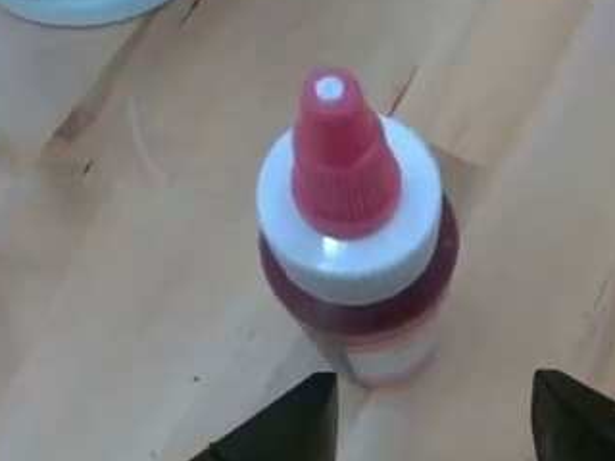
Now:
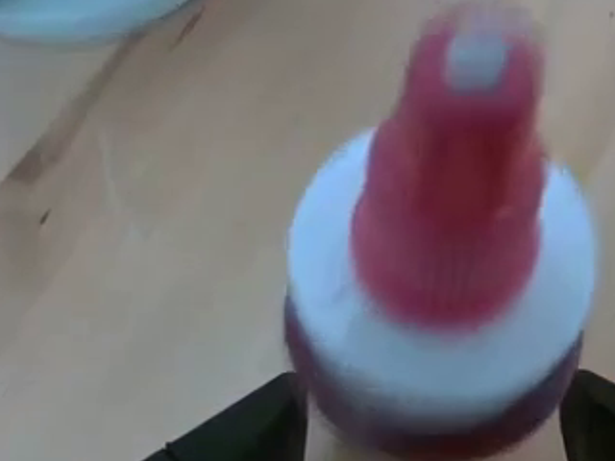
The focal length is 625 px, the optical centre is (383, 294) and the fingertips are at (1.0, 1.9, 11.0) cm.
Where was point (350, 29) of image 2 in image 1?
[324, 6]
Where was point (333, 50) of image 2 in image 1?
[311, 24]
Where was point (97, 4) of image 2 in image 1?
out of view
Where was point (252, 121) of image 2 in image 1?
[249, 83]
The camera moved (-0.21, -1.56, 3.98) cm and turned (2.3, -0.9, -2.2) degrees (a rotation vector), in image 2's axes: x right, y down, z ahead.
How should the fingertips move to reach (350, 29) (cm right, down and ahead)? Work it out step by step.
Match in image 1: (324, 6)
Lens distortion: small
Without the rotation = (324, 6) rotated by (-2.3, 0.9, 2.2) degrees = (345, 34)
Disparity in x = 345 − 350 = -5 px, too small to triangulate
Estimated depth ≈ 17.5 cm
Right of the camera = (x − centre x) × depth ÷ focal length = (350 − 383) × 17.5 ÷ 625 = -0.9 cm
Down from the camera = (y − centre y) × depth ÷ focal length = (29 − 294) × 17.5 ÷ 625 = -7.4 cm
From the fingertips = (right, down, depth) − fingertips = (-0.9, -7.4, 17.5) − (1.0, 1.9, 11.0) = (-1.9, -9.3, 6.5) cm
Would closing now pinch that exact spot? no
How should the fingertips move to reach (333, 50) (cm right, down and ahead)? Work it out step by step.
Match in image 1: (311, 24)
Lens distortion: small
Without the rotation = (311, 24) rotated by (-2.3, 0.9, 2.2) degrees = (332, 51)
Disparity in x = 332 − 333 = -1 px, too small to triangulate
Estimated depth ≈ 17.3 cm
Right of the camera = (x − centre x) × depth ÷ focal length = (333 − 383) × 17.3 ÷ 625 = -1.4 cm
Down from the camera = (y − centre y) × depth ÷ focal length = (50 − 294) × 17.3 ÷ 625 = -6.8 cm
From the fingertips = (right, down, depth) − fingertips = (-1.4, -6.8, 17.3) − (1.0, 1.9, 11.0) = (-2.4, -8.7, 6.3) cm
Would closing now pinch that exact spot? no
